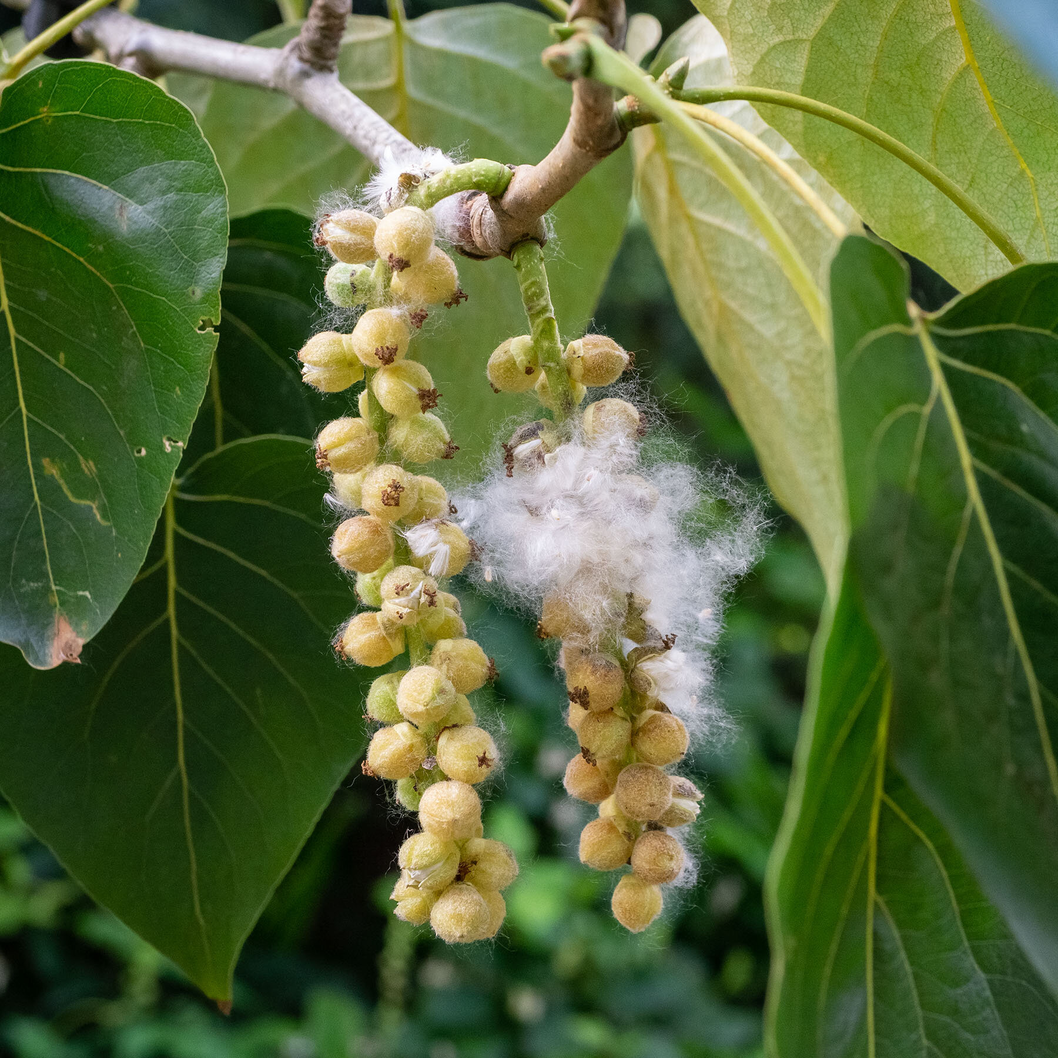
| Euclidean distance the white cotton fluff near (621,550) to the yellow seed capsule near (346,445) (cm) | 4 |
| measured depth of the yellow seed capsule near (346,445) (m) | 0.23 |
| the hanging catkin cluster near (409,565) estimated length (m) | 0.11 |
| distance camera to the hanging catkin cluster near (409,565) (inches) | 9 |
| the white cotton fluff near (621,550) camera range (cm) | 24 |
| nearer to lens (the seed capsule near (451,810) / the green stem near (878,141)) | seed capsule |
